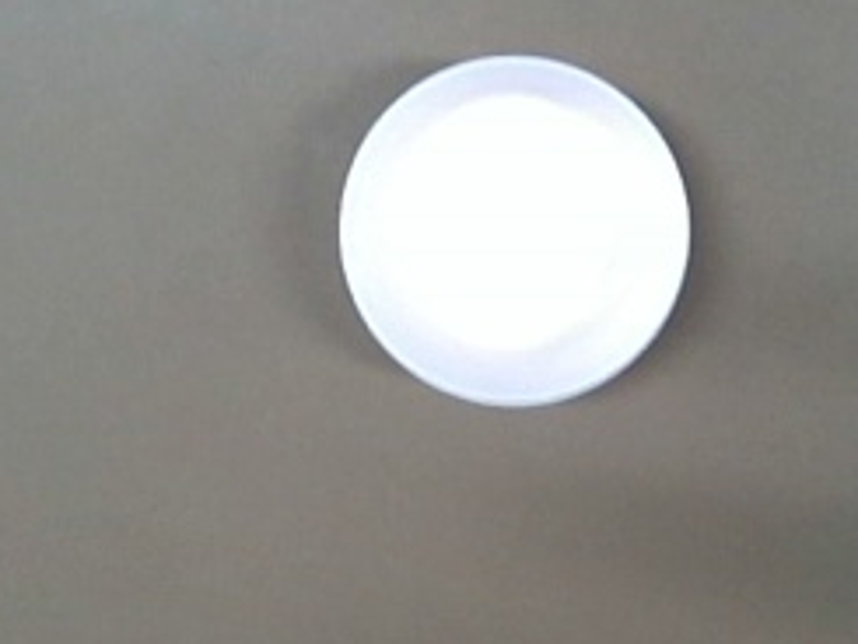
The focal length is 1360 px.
Q: Before the grasp: does the white bowl at column 513, row 232 fit within a 8 centimeters grip aperture? Return a boolean.
A: false
